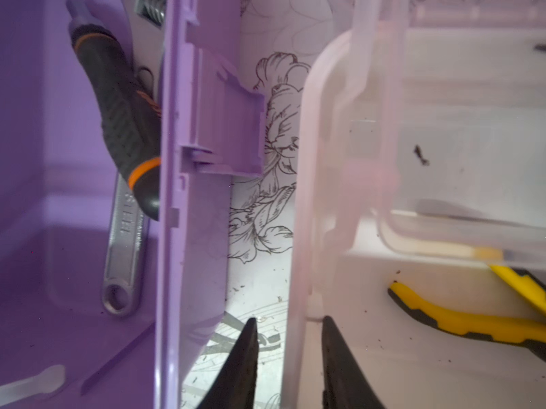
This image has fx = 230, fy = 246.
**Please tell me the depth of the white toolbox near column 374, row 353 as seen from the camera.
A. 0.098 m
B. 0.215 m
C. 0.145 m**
C. 0.145 m

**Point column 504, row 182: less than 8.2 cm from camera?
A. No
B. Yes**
A. No

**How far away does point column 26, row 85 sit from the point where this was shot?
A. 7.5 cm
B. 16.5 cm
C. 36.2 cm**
B. 16.5 cm

